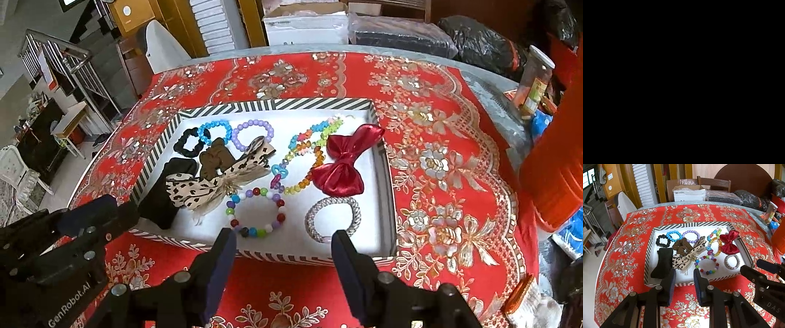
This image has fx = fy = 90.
[request] Tell me the distance from the camera to the brown scrunchie at pixel x=681, y=246. (Unit: centimeters) Just the number.
[reply] 27.6
[request] From the camera's point of view, is the cardboard box at pixel x=689, y=195 more than 100 centimetres away? (yes/no)
[reply] no
[request] Which is closer to the camera if you compare the surface at x=685, y=292 and the leopard-print bow at pixel x=685, y=258?
[reply] surface at x=685, y=292
